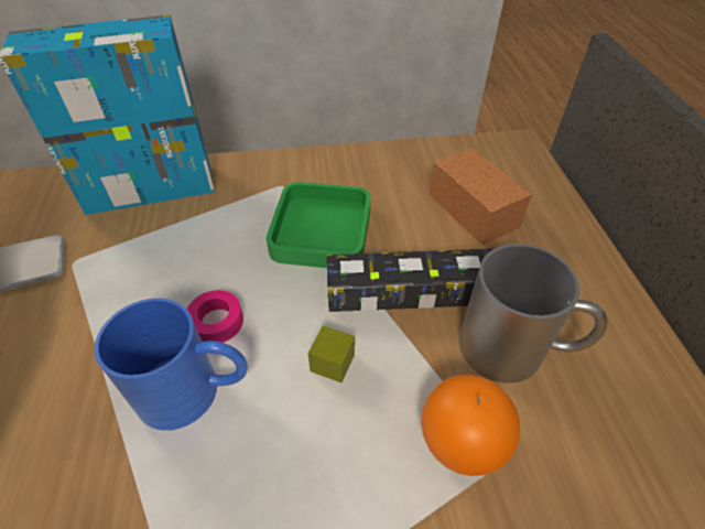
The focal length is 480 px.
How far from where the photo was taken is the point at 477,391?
37.5 centimetres

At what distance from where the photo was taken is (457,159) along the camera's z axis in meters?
0.607

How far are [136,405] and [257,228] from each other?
265 mm

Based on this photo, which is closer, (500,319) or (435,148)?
(500,319)

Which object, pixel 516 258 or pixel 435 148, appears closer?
pixel 516 258

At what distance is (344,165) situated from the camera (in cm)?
68.7

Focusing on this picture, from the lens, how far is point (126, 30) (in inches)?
19.83

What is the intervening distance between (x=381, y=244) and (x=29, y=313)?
0.394 metres

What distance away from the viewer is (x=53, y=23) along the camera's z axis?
766 millimetres

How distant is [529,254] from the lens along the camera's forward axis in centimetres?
44.1

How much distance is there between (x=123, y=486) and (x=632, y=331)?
50.4 cm

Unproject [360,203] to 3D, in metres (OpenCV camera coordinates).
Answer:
(0.011, -0.079, 0.624)

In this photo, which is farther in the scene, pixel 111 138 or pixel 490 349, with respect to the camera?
pixel 111 138

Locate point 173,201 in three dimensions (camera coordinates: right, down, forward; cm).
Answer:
(-23.6, -8.3, 63.6)

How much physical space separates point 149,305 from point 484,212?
0.367m

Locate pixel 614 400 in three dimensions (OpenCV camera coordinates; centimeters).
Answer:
(24.4, 12.7, 45.0)

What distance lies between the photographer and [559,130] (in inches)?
30.32

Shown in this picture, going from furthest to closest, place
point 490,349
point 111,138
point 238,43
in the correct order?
point 238,43 > point 111,138 > point 490,349

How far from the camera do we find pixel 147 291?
53.1 centimetres

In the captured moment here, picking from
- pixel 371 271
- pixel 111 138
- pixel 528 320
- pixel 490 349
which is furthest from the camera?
pixel 111 138

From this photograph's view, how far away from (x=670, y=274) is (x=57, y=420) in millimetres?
663

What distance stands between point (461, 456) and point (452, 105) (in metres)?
0.779

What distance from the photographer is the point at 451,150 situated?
28.07 inches
